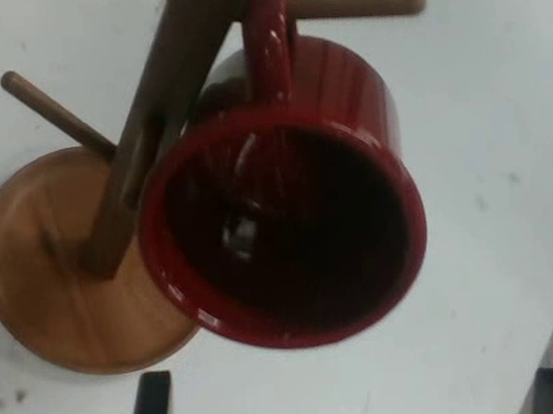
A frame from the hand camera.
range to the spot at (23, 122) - 53.5 cm
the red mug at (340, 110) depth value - 26.9 cm
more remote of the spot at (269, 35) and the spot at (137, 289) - the spot at (137, 289)
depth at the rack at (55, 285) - 48.4 cm
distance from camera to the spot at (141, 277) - 50.2 cm
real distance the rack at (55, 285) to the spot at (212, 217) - 17.2 cm
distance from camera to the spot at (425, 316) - 57.2 cm
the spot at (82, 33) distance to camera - 57.7 cm
